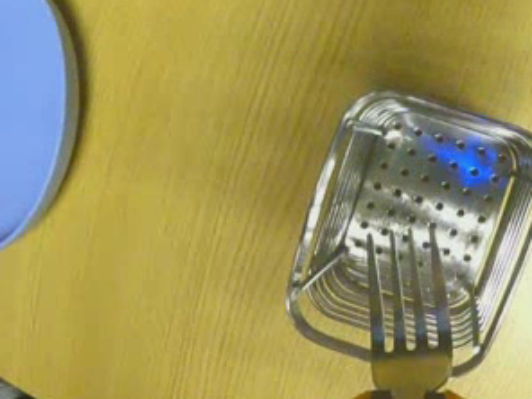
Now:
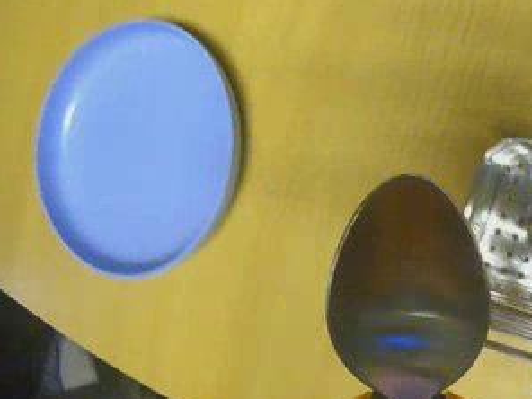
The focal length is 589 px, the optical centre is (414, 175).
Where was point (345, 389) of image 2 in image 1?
[206, 385]
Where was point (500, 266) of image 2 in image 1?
[374, 245]
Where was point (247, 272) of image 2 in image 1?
[89, 251]
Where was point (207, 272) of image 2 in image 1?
[48, 251]
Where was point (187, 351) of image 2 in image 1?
[34, 341]
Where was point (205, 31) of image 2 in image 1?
out of view
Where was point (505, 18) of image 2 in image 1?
out of view
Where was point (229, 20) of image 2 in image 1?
out of view
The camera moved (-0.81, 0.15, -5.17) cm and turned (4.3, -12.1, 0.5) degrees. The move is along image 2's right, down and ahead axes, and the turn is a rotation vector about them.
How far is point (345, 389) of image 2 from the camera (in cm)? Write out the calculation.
In image 1: (206, 385)
Lens distortion: too large to triangulate
Depth by eye: about 36.2 cm
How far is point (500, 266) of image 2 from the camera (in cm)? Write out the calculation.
In image 1: (374, 245)
Lens distortion: too large to triangulate
Depth by eye: about 31.1 cm
